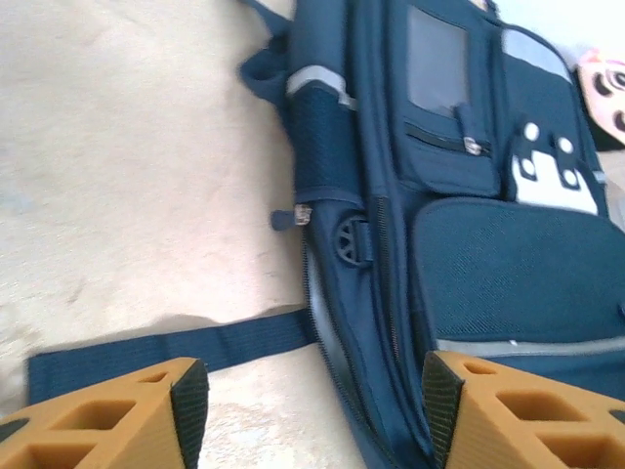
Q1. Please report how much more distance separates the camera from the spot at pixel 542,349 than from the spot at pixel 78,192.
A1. 4.7 cm

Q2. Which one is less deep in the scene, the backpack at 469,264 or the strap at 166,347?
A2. the strap

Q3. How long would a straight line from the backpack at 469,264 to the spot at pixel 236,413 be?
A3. 17.1 cm

